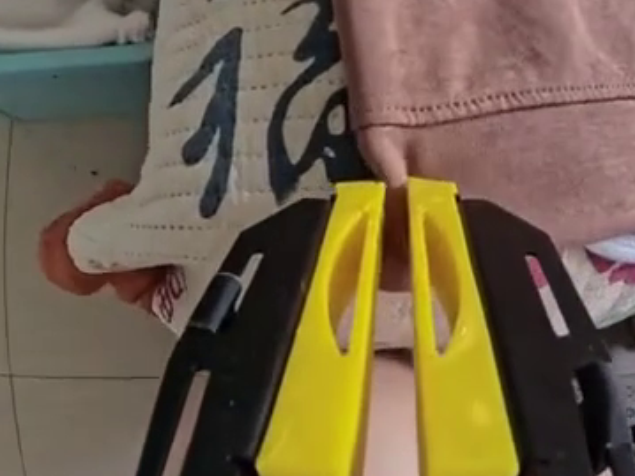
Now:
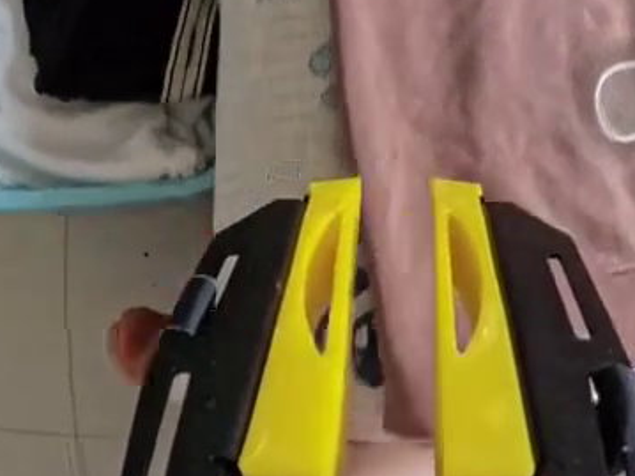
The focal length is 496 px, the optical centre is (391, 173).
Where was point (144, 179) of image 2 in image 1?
[89, 44]
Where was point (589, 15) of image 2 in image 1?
out of view
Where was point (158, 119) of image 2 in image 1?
out of view
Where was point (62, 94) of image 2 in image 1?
out of view
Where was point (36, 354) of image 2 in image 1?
out of view
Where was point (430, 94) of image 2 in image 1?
out of view
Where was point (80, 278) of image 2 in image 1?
[20, 203]
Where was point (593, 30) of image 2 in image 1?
out of view
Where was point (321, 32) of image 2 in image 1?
out of view
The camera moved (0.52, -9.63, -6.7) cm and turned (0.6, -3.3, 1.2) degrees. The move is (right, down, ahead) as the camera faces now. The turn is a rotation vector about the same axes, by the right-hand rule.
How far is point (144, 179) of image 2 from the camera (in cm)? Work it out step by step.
Same point in image 1: (89, 44)
Lens distortion: too large to triangulate
Depth ≈ 43.0 cm
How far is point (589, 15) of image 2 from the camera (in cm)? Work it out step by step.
Same point in image 1: out of view, so can't triangulate
Depth ≈ 31.8 cm
